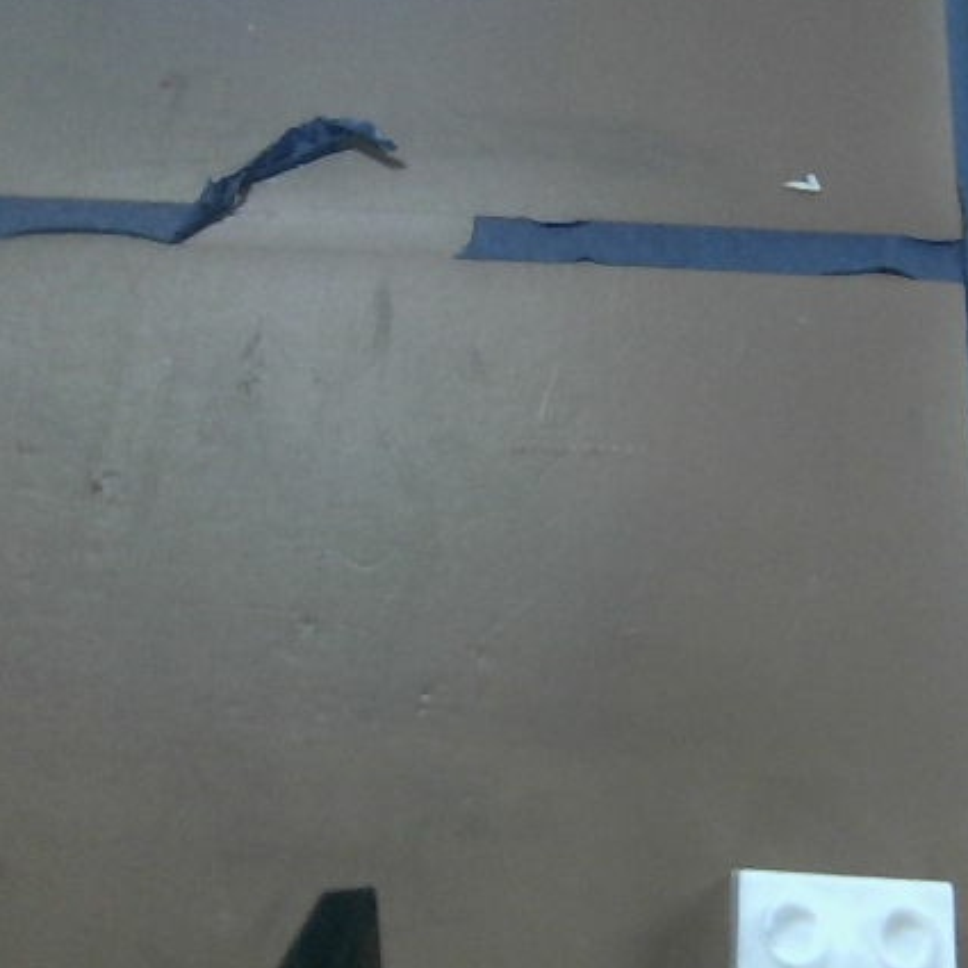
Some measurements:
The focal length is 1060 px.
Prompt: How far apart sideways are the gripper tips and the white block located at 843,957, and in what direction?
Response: Right by 2.1 cm.

